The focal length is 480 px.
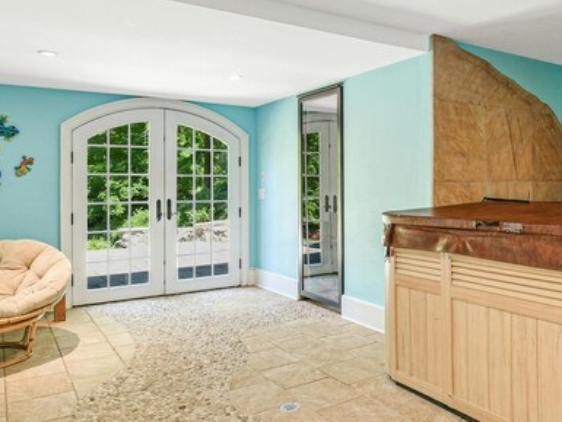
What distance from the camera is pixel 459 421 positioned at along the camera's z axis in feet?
8.25

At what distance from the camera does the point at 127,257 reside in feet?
18.0

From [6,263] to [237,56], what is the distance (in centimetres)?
260

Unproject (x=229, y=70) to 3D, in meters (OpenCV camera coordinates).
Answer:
(-0.44, -1.23, 4.22)

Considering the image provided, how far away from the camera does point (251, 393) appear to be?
117 inches

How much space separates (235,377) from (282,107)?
129 inches

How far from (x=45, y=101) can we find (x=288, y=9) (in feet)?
10.5

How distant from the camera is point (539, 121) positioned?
416cm

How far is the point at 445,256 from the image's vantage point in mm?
2564

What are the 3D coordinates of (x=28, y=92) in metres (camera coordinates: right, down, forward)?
(-2.50, -1.19, 5.01)

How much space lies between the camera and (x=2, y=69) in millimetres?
4264

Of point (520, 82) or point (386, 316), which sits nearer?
point (386, 316)

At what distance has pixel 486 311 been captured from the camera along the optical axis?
236 centimetres

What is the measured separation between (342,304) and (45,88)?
3.67m

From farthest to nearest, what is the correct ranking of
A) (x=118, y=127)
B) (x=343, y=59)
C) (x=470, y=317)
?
(x=118, y=127)
(x=343, y=59)
(x=470, y=317)

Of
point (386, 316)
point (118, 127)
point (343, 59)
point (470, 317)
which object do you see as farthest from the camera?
point (118, 127)

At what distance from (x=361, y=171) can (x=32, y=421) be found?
2962 millimetres

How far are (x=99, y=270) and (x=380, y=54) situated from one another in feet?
12.1

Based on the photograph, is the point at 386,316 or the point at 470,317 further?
the point at 386,316

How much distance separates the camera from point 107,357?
147 inches

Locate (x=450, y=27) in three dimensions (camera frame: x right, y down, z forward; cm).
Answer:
(125, -136, 339)

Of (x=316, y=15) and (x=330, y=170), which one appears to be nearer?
(x=316, y=15)

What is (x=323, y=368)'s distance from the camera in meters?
3.31
